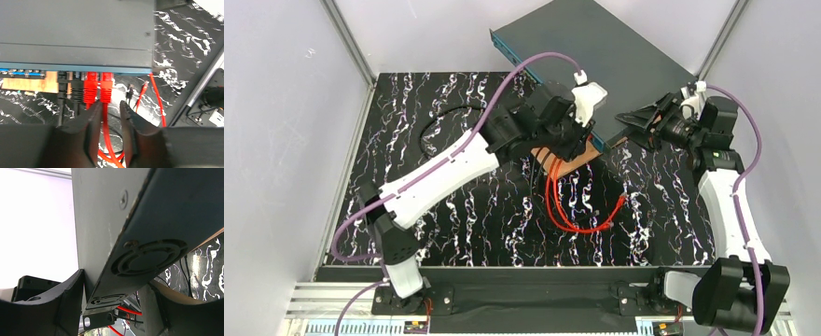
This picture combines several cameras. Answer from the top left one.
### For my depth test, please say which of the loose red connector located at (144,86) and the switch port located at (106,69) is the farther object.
the loose red connector

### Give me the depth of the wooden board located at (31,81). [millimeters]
396 mm

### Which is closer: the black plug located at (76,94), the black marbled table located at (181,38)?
the black plug

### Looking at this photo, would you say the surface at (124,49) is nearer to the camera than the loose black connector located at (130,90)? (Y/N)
Y

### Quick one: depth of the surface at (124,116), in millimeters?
99 mm

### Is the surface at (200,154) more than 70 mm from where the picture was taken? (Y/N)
N

